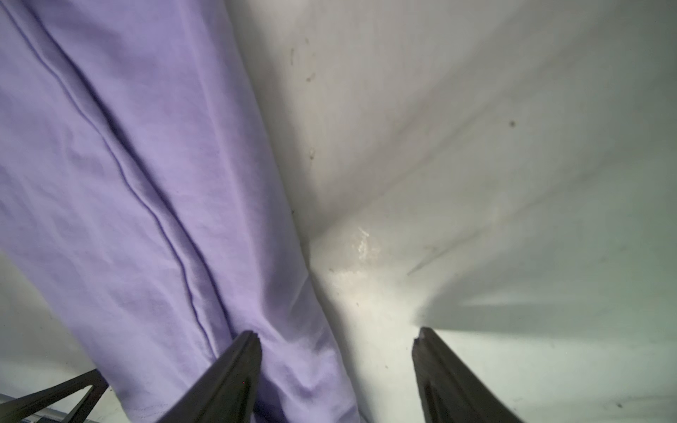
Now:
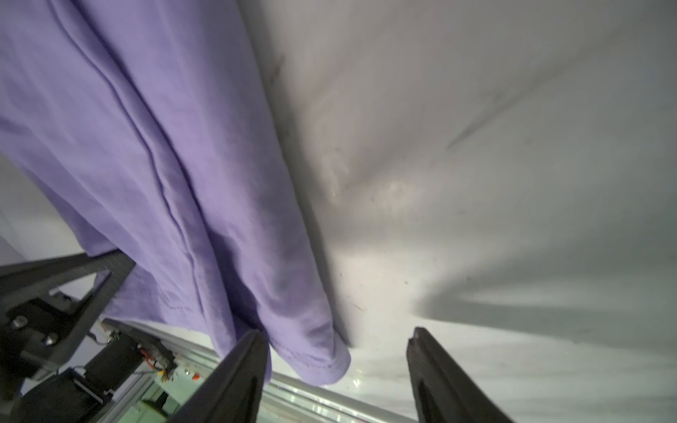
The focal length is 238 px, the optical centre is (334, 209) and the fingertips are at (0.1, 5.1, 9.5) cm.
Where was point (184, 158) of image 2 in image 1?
[214, 271]
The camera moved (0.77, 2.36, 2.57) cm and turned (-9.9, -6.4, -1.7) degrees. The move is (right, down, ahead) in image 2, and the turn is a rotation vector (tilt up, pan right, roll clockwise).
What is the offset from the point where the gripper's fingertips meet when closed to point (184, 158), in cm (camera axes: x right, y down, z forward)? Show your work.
In image 1: (214, 271)
Lens distortion: small, but non-square pixels can throw off triangulation
Depth by eye ≈ 8.6 cm
Right of the camera = (x − centre x) × depth ÷ focal length = (184 − 334) × 8.6 ÷ 238 = -5.4 cm
Down from the camera = (y − centre y) × depth ÷ focal length = (158 − 209) × 8.6 ÷ 238 = -1.8 cm
From the fingertips = (right, down, depth) − fingertips = (-5.4, -1.8, 8.6) − (0.1, 5.1, 9.5) = (-5.5, -6.9, -0.9) cm
If I closed now, would that point be between the fingertips? no
